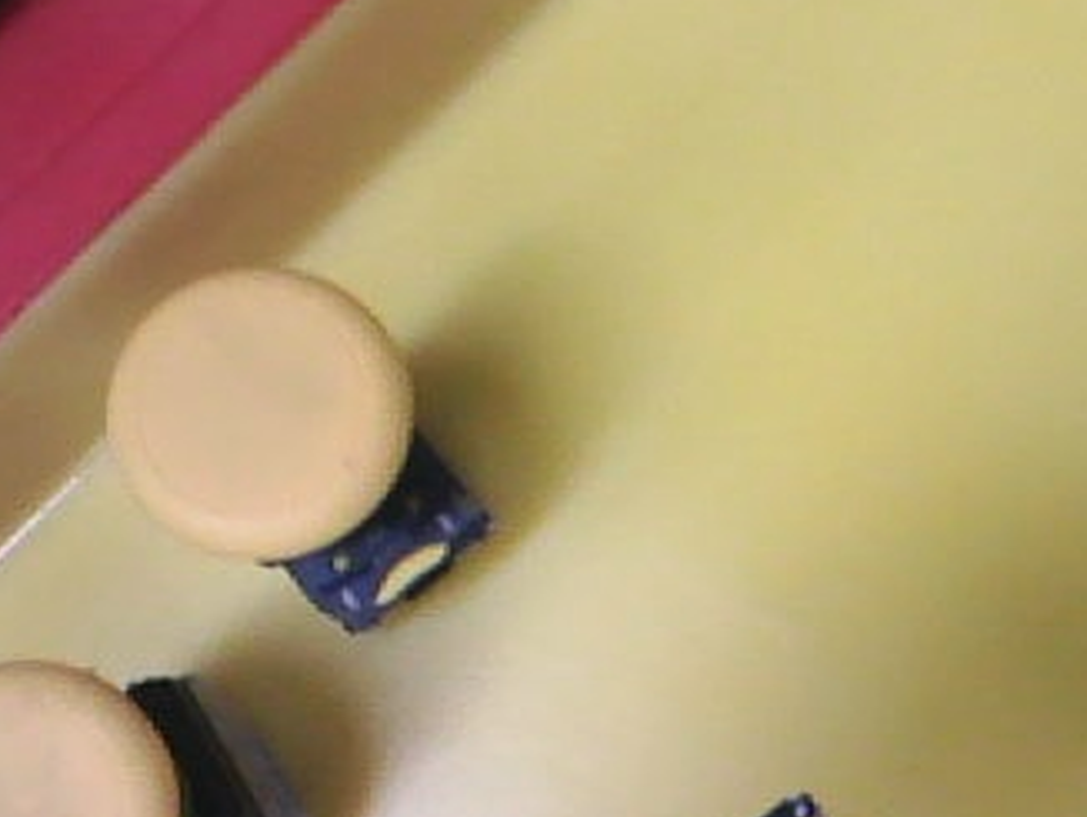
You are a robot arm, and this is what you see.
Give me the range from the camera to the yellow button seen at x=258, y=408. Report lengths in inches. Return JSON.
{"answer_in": 8.5}
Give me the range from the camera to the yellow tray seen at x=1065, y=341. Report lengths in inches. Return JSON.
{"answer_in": 11.7}
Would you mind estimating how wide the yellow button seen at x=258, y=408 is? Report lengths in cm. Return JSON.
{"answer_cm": 3.8}
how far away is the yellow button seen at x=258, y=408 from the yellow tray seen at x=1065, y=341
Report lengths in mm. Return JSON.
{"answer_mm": 147}
